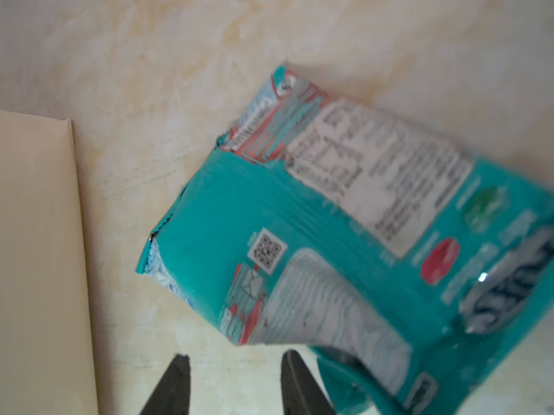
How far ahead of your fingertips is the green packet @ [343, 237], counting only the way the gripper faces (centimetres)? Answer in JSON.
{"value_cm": 3.5}
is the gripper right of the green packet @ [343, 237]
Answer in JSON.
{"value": false}
